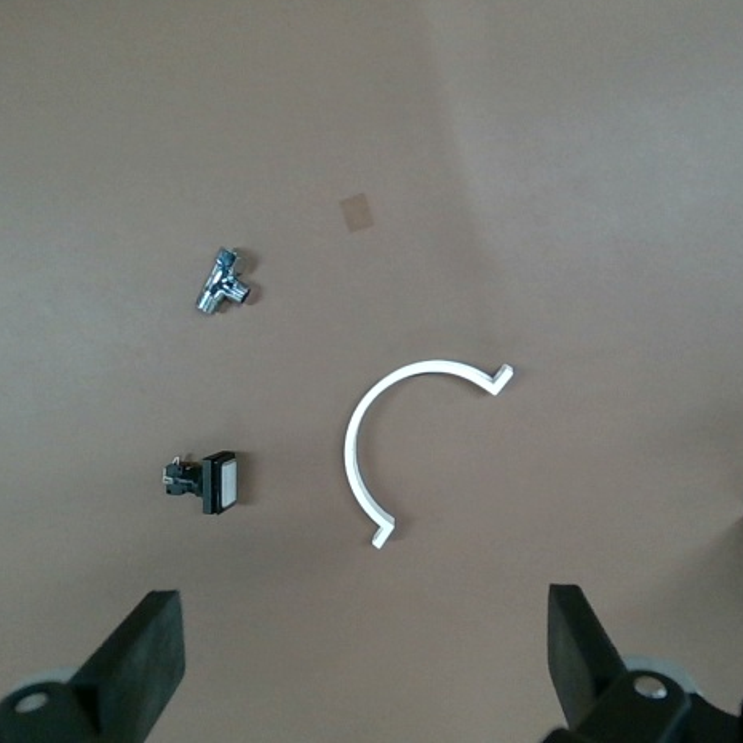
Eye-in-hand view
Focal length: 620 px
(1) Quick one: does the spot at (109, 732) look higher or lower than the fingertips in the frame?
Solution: lower
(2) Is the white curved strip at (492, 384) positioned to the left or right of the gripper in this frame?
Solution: right
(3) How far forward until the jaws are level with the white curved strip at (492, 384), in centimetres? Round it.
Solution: 37 centimetres
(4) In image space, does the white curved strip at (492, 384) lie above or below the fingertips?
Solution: above
